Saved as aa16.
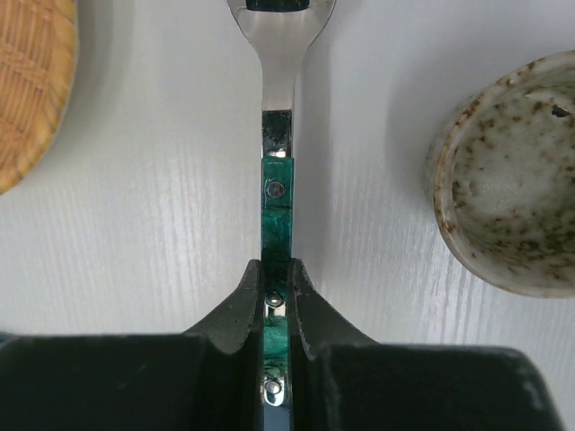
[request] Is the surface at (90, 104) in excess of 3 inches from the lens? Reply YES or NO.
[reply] YES
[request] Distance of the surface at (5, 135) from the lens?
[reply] 6.1 inches
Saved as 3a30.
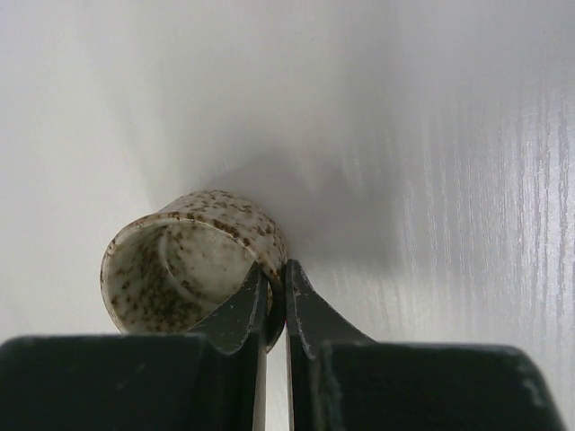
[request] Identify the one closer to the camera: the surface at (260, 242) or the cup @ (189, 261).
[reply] The surface at (260, 242)
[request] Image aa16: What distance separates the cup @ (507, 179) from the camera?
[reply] 5.2 inches
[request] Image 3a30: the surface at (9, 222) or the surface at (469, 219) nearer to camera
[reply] The surface at (469, 219)
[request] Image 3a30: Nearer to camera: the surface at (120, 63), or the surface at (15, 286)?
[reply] The surface at (120, 63)
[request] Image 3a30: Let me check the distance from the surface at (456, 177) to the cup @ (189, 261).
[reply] 4.7 inches
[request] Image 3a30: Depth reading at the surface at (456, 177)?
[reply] 4.8 inches
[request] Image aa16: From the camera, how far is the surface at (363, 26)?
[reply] 5.2 inches
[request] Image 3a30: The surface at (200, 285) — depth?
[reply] 6.7 inches
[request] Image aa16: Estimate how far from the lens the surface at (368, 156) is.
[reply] 5.7 inches
